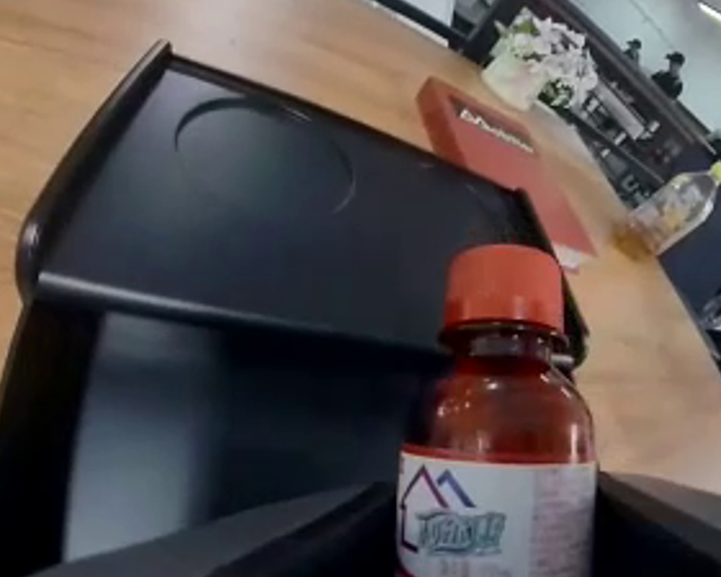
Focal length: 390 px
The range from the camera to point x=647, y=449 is 27.4 centimeters.
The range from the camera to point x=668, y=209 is 45.4 centimeters.
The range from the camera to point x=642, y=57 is 485.4 centimeters.
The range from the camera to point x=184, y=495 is 14.9 centimeters.
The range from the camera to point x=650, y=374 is 34.8 centimeters.
